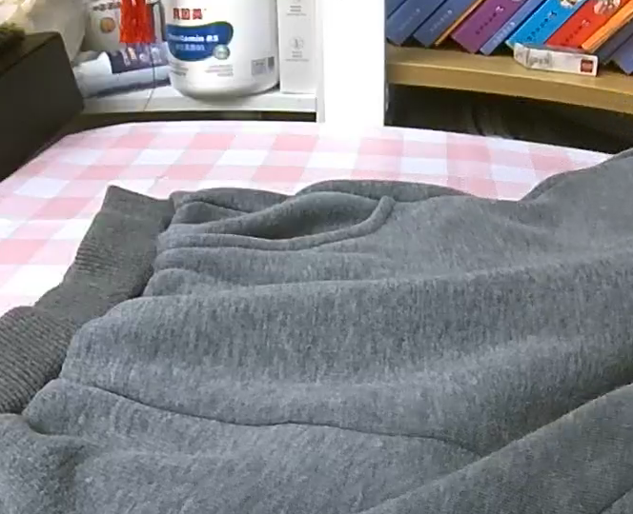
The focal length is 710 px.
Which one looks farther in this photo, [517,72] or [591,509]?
[517,72]

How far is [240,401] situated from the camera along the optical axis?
0.563 feet

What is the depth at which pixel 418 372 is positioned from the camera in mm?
180

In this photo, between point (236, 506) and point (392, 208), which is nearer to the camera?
point (236, 506)

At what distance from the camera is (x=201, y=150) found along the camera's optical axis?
42.2 centimetres

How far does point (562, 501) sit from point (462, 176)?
10.30 inches

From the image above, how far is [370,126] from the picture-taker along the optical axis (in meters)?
0.459

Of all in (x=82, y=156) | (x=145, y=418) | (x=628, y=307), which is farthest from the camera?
(x=82, y=156)

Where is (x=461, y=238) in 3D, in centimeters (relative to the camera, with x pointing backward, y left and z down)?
(-23.6, -4.8, -0.7)

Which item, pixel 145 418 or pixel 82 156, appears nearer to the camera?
pixel 145 418

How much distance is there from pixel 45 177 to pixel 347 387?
285mm

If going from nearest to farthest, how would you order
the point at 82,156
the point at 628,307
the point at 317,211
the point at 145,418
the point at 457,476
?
the point at 457,476 < the point at 145,418 < the point at 628,307 < the point at 317,211 < the point at 82,156

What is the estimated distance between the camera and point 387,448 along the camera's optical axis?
156 millimetres

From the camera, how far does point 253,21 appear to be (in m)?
0.506

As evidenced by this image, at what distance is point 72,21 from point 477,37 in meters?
0.331

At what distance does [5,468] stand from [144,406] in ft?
0.126

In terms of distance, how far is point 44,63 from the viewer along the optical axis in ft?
1.538

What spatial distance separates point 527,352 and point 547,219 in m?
0.082

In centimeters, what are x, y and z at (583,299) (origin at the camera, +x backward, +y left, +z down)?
(-19.2, -7.6, 1.0)

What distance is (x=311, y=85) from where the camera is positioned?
0.533 m

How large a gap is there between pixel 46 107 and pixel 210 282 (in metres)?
0.308

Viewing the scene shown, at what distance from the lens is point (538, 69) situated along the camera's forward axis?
1.568 ft

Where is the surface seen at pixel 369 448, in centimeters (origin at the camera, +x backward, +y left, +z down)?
(-15.6, -1.2, 4.3)
